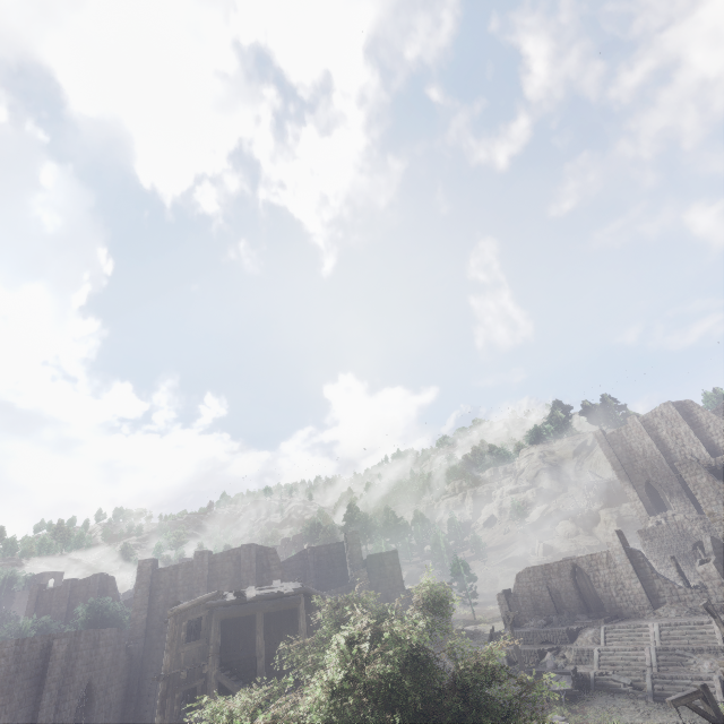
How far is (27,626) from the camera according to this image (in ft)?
138

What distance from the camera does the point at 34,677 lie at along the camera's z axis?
20.8 metres

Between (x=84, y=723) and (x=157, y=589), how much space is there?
9.04 metres

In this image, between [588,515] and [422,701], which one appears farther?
[588,515]

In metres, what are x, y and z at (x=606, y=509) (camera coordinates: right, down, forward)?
(44.95, 27.09, 66.44)

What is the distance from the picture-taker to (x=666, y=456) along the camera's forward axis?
151 feet

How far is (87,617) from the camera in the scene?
40.7m

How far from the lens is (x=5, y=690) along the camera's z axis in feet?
62.0

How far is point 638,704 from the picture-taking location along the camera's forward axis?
858 inches

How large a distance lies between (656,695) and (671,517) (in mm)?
27868

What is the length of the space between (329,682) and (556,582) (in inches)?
1530

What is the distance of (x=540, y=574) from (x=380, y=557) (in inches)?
737

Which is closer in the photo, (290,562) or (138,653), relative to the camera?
(138,653)

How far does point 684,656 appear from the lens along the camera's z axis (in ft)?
75.8

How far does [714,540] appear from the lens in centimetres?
2978

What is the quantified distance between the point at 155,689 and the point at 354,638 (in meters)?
35.2

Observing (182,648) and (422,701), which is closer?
(422,701)

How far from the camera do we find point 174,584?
3269cm

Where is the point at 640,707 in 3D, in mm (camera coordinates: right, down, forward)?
(16441, 20377, 21344)

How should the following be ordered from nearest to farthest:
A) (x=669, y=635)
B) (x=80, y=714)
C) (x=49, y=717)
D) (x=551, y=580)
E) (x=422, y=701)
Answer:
(x=422, y=701) < (x=49, y=717) < (x=669, y=635) < (x=80, y=714) < (x=551, y=580)

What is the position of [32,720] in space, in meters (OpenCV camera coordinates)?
(-18.38, 19.95, 20.17)

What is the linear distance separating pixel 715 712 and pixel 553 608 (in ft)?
95.6

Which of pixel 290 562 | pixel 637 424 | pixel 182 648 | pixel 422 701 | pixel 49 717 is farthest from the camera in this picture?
pixel 637 424
